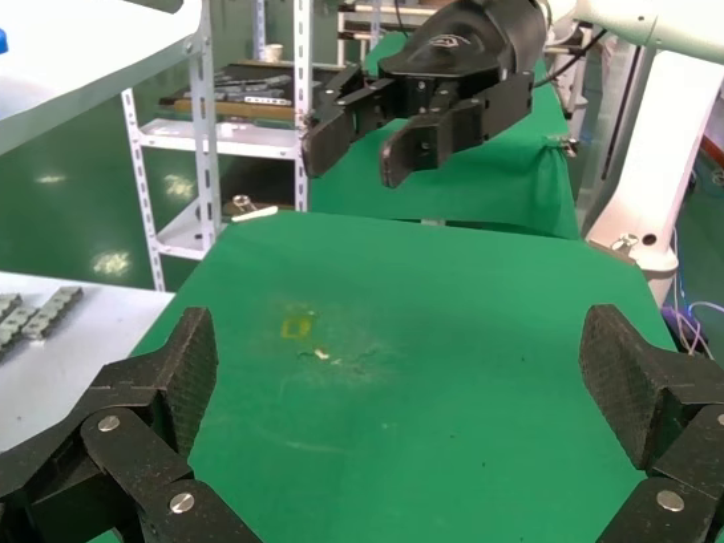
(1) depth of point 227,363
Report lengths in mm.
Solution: Roughly 591 millimetres
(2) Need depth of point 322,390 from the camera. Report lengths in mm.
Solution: Roughly 569 millimetres
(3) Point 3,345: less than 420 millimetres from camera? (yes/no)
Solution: No
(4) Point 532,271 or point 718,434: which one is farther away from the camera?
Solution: Point 532,271
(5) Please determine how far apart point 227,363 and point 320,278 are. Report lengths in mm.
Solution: Roughly 188 millimetres
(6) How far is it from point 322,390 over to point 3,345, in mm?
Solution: Roughly 462 millimetres
